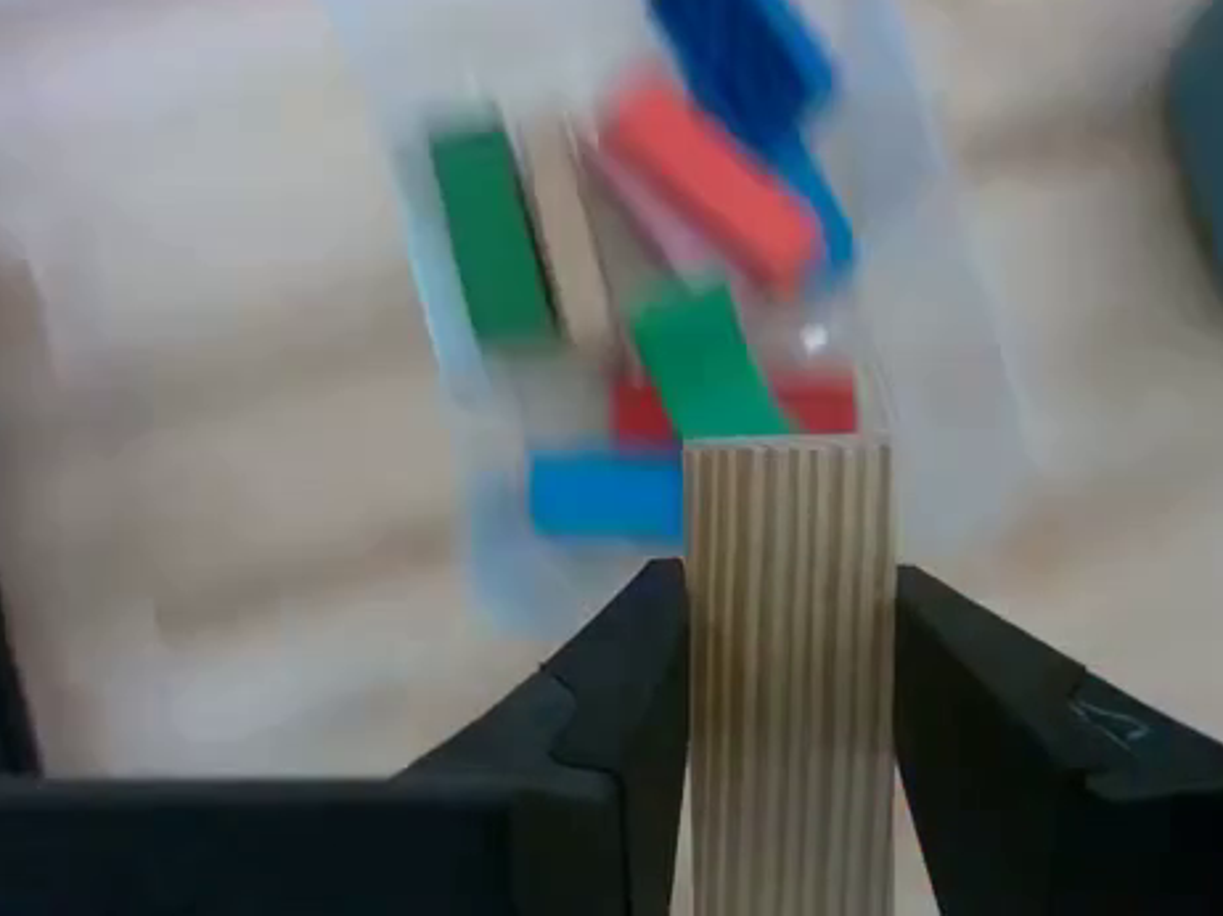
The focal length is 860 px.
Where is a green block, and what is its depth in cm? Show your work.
Position in the image: (512, 319)
Edges: (466, 131), (519, 344)
Span in pixels = √((519 - 466)² + (344 - 131)²) = 219 px
Real span ≈ 6.8 cm
Distance = focal length · real span / span in pixels = 860 · 6.8 / 219 = 26.7 cm
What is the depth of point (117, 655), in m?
0.271
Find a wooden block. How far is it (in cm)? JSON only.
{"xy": [790, 501], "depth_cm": 10.0}
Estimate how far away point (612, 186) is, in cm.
26.9
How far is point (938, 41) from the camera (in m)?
0.297
